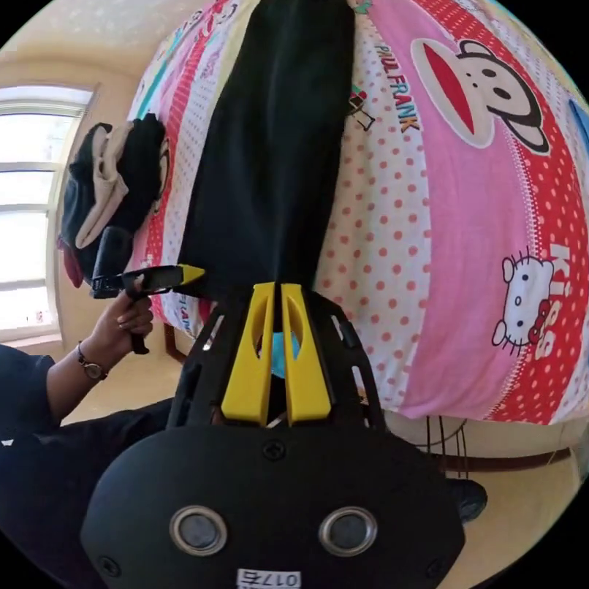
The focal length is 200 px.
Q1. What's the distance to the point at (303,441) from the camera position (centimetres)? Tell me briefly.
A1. The point at (303,441) sits about 5 centimetres away.

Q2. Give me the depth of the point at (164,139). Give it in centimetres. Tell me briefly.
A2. Its depth is about 32 centimetres.

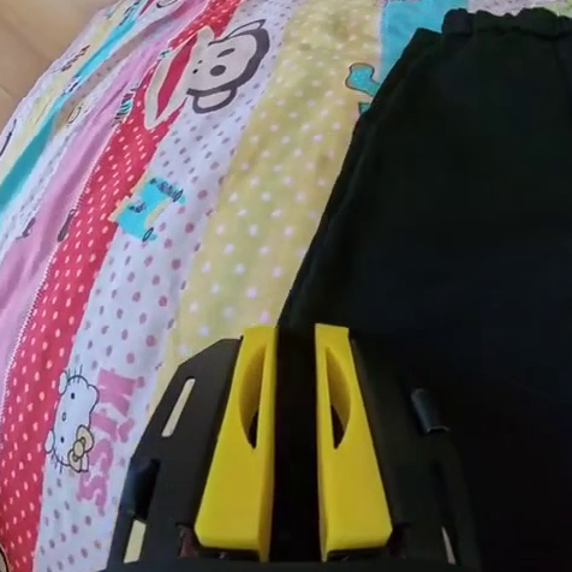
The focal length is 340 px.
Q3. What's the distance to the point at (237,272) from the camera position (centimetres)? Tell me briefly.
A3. The point at (237,272) sits about 20 centimetres away.

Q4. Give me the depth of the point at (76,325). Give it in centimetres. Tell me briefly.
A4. Its depth is about 23 centimetres.

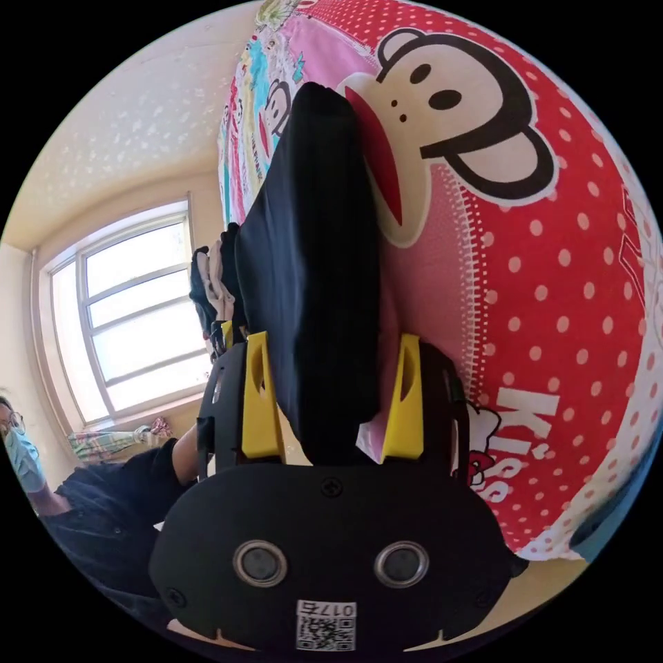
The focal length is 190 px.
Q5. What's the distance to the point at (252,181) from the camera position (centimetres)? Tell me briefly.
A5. The point at (252,181) sits about 32 centimetres away.

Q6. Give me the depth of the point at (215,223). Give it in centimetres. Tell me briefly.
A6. Its depth is about 113 centimetres.

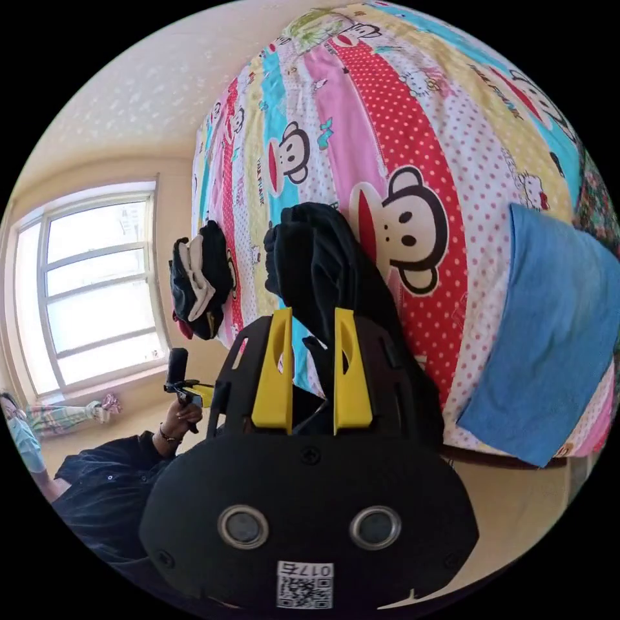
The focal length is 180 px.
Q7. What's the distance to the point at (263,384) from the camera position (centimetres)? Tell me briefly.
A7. The point at (263,384) sits about 7 centimetres away.

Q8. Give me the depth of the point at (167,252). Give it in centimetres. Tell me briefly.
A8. Its depth is about 105 centimetres.

